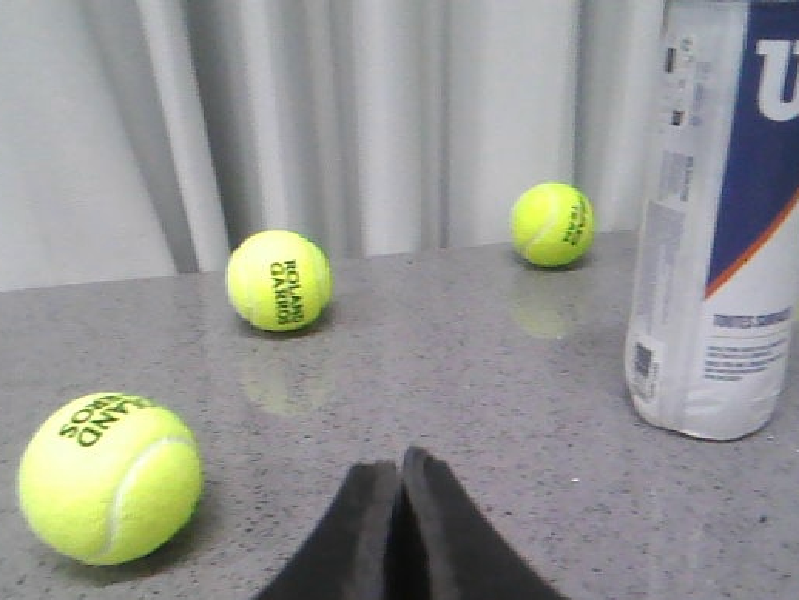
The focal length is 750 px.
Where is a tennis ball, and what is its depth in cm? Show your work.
Pixel: (110, 469)
Edges: (110, 394), (110, 563)
Apparent size = 563 − 394 = 169 px
Physical size ≈ 6.5 cm
Distance = focal length × physical size / apparent size = 750 × 6.5 / 169 = 28.8 cm
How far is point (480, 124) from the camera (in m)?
0.64
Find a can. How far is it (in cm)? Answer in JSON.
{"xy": [751, 76], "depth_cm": 29.6}
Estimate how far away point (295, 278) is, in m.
0.48
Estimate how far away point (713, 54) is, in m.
0.30
